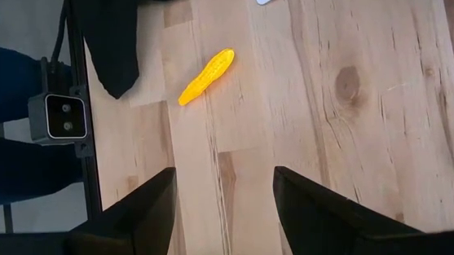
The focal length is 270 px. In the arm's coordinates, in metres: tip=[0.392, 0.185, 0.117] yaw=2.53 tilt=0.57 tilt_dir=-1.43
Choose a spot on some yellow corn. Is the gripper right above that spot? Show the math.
Yellow corn: at (218, 63)
Going straight down, the gripper lands at: (275, 161)
Error right in the picture ≈ -0.044 m
Error up in the picture ≈ 0.082 m
Picture right, in the arm's axes = (cos(yaw), sin(yaw)) = (cos(2.53), sin(2.53)) = (-0.819, 0.574)
Picture up, in the arm's axes = (-sin(yaw), cos(yaw)) = (-0.574, -0.819)
Move = error right × picture right + error up × picture up = -0.044 × (-0.819, 0.574) + 0.082 × (-0.574, -0.819) = (-0.011, -0.092) m
New position = tip + move = (0.392, 0.185) + (-0.011, -0.092) = (0.381, 0.093) m
Length of the move = √((-0.011)² + (-0.092)²) = 0.093 m
Lined up (within 0.02 m)? 0.093 ≥ 0.02, so no
